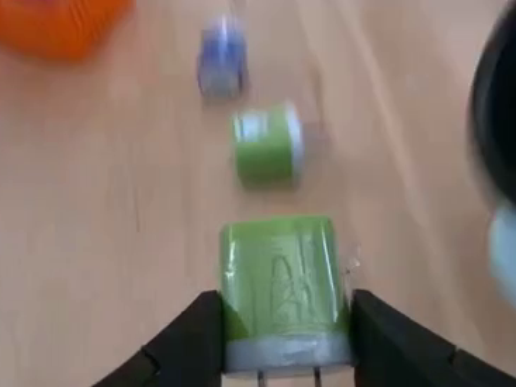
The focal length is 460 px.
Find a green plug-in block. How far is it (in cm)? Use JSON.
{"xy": [281, 279], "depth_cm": 9.9}
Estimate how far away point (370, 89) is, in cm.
30.5
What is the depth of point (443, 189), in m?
0.26
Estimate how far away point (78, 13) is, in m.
0.30
